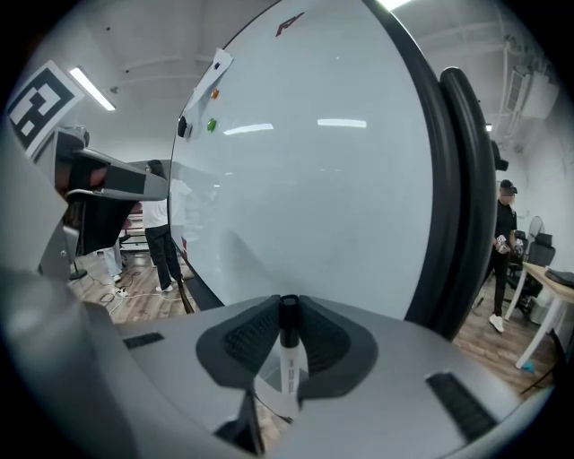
- i need the depth for the spot at 176,238
(Unit: centimetres)
- 63.2 centimetres.
- Which is farther out, the spot at 308,238 or the spot at 197,153?
- The spot at 197,153.
- Camera-to-spot at 246,238 range in centimetres?
- 17.7 centimetres.
- Which one's further back, the spot at 282,242 or the spot at 196,281?
- The spot at 196,281.
- Camera-to-spot at 254,158 range in centimetres?
- 15.4 centimetres.
- What's the 3D distance the spot at 176,238 to the spot at 254,158 in centimetres?
- 77.3 centimetres.
